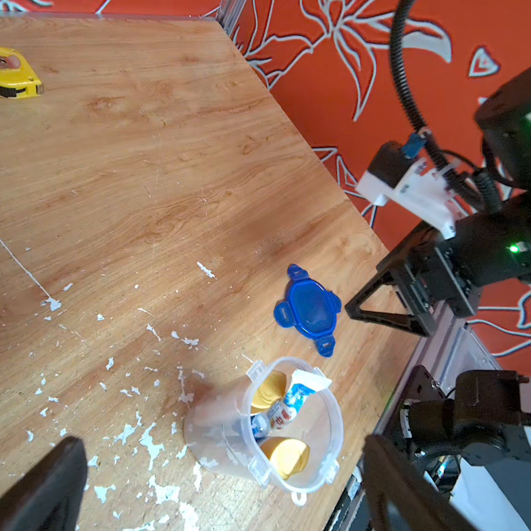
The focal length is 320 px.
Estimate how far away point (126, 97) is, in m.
0.46
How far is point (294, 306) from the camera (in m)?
0.44
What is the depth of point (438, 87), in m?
0.53
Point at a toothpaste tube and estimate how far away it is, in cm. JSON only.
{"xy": [308, 383], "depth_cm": 23.1}
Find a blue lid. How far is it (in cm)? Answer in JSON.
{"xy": [308, 309], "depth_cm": 44.9}
